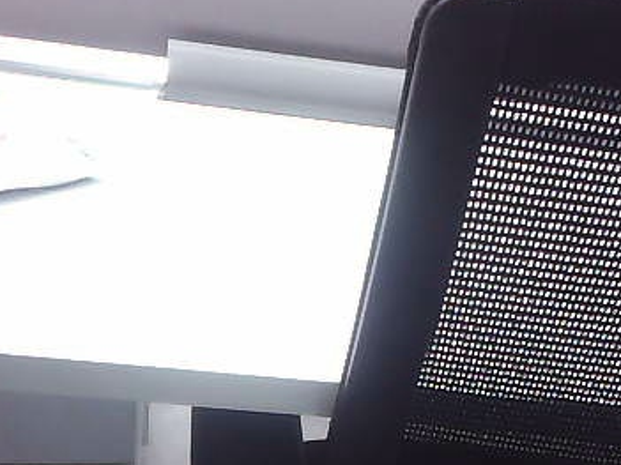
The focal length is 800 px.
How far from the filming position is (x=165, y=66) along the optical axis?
3.764 feet

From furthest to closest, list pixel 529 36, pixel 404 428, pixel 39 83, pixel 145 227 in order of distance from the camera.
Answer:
pixel 39 83
pixel 145 227
pixel 404 428
pixel 529 36

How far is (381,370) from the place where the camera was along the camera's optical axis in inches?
15.76

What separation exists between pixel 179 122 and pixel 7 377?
1.753ft

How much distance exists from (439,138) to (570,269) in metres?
0.09

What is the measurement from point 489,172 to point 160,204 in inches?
16.39

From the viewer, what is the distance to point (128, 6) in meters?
1.12

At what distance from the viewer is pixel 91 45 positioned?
1.14 metres

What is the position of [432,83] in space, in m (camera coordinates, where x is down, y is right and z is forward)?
(-0.057, 0.047, 0.313)

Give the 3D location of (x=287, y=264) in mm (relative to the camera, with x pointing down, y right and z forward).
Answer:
(24, -18, 613)

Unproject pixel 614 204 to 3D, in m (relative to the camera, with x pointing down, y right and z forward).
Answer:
(-0.012, 0.130, 0.341)

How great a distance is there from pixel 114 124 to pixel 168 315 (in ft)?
1.47

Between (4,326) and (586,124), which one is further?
(4,326)

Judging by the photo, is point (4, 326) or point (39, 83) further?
point (39, 83)

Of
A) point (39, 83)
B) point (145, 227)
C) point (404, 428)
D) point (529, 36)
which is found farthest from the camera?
point (39, 83)

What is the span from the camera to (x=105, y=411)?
2.626ft

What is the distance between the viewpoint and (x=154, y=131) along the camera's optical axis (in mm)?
900

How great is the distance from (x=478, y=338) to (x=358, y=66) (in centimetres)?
76.7

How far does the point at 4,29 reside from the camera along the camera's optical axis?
3.756 ft

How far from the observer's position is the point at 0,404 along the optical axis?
30.84 inches

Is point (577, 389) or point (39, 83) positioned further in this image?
point (39, 83)

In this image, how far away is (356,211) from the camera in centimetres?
74.2

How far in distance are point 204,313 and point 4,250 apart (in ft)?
0.53
